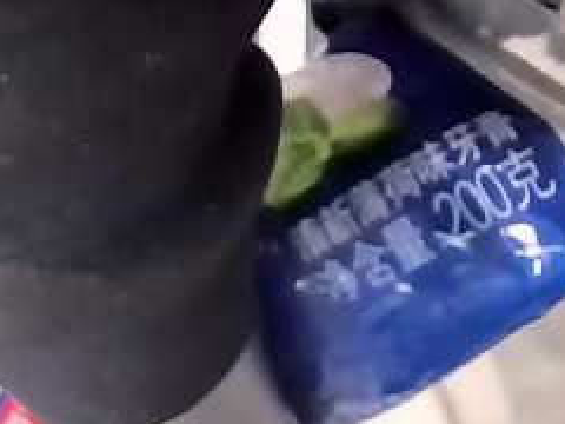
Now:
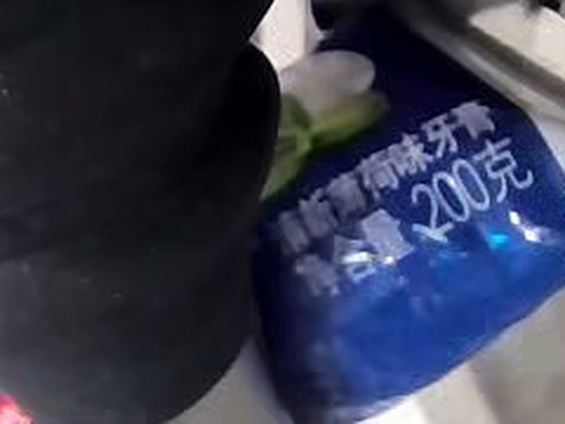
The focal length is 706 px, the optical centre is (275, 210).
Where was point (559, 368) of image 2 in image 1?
hidden
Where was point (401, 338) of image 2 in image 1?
on the gripper
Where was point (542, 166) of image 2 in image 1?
moved
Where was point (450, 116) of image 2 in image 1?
moved
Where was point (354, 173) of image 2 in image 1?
moved
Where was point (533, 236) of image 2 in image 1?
moved
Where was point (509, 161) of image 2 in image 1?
moved
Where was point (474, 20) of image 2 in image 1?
moved
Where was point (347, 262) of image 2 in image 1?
moved
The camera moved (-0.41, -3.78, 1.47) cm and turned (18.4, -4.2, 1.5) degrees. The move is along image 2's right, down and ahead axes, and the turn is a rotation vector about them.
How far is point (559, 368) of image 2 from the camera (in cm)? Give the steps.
In image 1: hidden, so can't triangulate
Depth by eye ≈ 19.3 cm
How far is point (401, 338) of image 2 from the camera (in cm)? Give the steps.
In image 1: it moves with the camera, so can't triangulate
Depth by eye ≈ 8.6 cm
